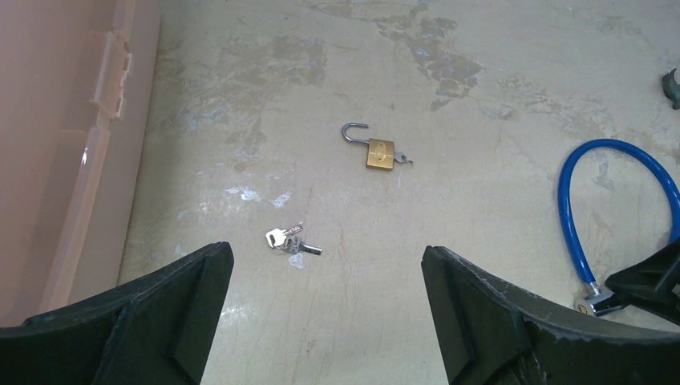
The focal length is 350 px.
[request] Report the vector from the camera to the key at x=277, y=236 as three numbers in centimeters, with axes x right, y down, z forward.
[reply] (-7.4, 4.4, 37.1)
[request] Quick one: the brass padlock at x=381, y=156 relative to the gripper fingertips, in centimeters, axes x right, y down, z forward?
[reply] (5.1, -7.1, 26.6)
